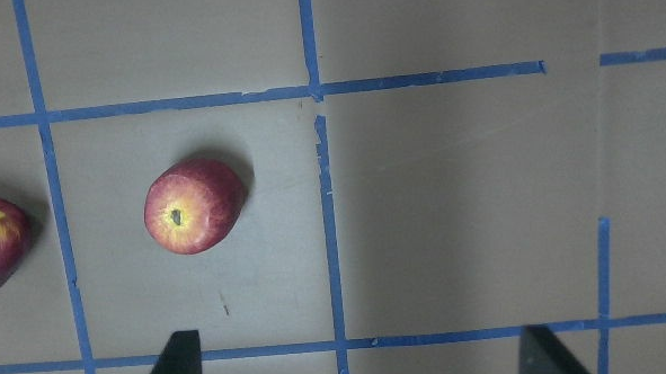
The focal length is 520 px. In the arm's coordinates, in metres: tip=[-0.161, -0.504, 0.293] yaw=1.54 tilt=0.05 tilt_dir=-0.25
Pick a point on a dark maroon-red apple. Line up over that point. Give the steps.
Dark maroon-red apple: pixel (194, 203)
Where the gripper would land: (336, 162)
Error right in the image ≈ -0.110 m
Error up in the image ≈ -0.018 m
Image right, in the arm's axes = (cos(yaw), sin(yaw)) = (cos(1.54), sin(1.54)) = (0.031, 1.000)
Image up, in the arm's axes = (-sin(yaw), cos(yaw)) = (-1.000, 0.031)
Move = error right · image right + error up · image up = -0.110 · (0.031, 1.000) + (-0.018) · (-1.000, 0.031) = (0.015, -0.111) m
Target = tip + move = (-0.161, -0.504) + (0.015, -0.111) = (-0.146, -0.615) m
Length of the move = √(0.015² + (-0.111)²) = 0.112 m
Lined up before the move (within 0.02 m)? 0.112 ≥ 0.02, so no
